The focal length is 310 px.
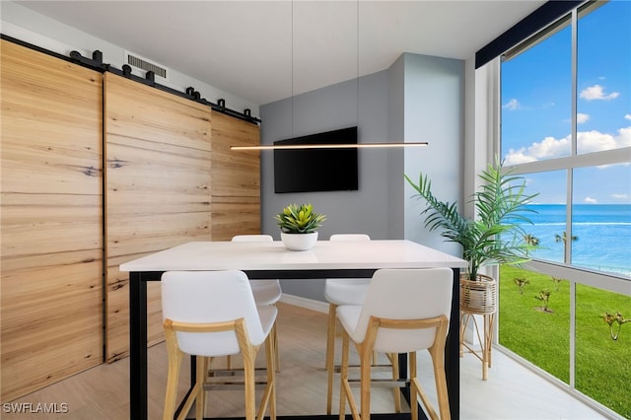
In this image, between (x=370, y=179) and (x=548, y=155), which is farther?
(x=370, y=179)

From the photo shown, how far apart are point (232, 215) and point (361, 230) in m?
1.56

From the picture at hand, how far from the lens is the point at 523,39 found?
233 cm

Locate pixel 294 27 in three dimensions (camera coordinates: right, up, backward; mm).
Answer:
(-165, 1420, -2438)

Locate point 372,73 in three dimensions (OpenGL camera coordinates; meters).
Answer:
(0.59, 1.43, -3.29)

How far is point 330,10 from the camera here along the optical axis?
2.23 m

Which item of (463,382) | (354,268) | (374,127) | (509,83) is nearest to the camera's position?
(354,268)

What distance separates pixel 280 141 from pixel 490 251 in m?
2.73

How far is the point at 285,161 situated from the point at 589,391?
11.2 ft

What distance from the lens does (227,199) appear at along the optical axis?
376 centimetres

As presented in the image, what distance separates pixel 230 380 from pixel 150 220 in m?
1.53

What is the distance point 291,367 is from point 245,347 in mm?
1290

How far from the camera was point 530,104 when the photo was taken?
2.53 metres

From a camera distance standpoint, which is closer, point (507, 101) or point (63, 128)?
point (63, 128)

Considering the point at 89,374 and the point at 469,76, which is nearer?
the point at 89,374

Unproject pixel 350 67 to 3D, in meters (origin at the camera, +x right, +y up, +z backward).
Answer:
(0.35, 1.43, -3.16)

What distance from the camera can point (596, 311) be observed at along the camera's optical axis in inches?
85.7

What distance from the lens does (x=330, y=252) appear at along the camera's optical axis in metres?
1.70

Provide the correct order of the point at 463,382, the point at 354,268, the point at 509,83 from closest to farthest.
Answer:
the point at 354,268
the point at 463,382
the point at 509,83

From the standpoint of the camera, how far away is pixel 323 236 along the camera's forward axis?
3.71 metres

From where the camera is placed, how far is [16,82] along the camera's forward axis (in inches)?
79.9

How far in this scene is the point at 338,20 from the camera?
2.35 metres

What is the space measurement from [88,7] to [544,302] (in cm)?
425
